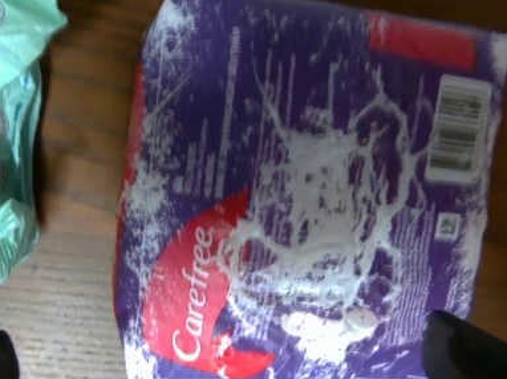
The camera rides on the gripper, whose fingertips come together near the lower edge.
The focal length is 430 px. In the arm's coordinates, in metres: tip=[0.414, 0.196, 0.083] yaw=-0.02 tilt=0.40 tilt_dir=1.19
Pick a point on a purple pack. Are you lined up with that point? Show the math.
Purple pack: pixel (317, 194)
Going straight down, the gripper lands at: (190, 314)
Gap right in the picture: about 0.036 m
Gap up in the picture: about 0.037 m
Picture right, in the arm's axes = (cos(yaw), sin(yaw)) = (cos(-0.02), sin(-0.02)) = (1.000, -0.020)
Picture up, in the arm's axes = (-sin(yaw), cos(yaw)) = (0.020, 1.000)
Move = gap right * picture right + gap up * picture up = 0.036 * (1.000, -0.020) + 0.037 * (0.020, 1.000) = (0.037, 0.036) m
Target = tip + move = (0.414, 0.196) + (0.037, 0.036) = (0.451, 0.232) m
Length of the move = sqrt(0.037^2 + 0.036^2) = 0.052 m
Lined up (within 0.02 m)? 0.052 >= 0.02, so no
